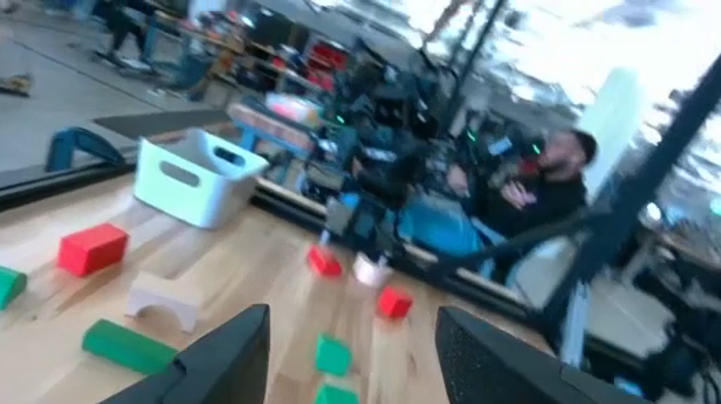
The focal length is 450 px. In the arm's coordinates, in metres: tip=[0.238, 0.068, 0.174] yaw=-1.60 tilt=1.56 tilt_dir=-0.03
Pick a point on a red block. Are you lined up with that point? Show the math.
Red block: at (91, 247)
Where the gripper would land if lowered vertically: below the picture
Error right in the picture ≈ -0.173 m
Error up in the picture ≈ 0.282 m
Picture right, in the arm's axes = (cos(yaw), sin(yaw)) = (cos(-1.60), sin(-1.60)) = (-0.029, -1.000)
Picture up, in the arm's axes = (-sin(yaw), cos(yaw)) = (1.000, -0.029)
Move = error right × picture right + error up × picture up = -0.173 × (-0.029, -1.000) + 0.282 × (1.000, -0.029) = (0.287, 0.165) m
Goal = tip + move = (0.238, 0.068) + (0.287, 0.165) = (0.525, 0.233) m
Length of the move = √(0.287² + 0.165²) = 0.331 m
Lined up (within 0.02 m)? 0.331 ≥ 0.02, so no
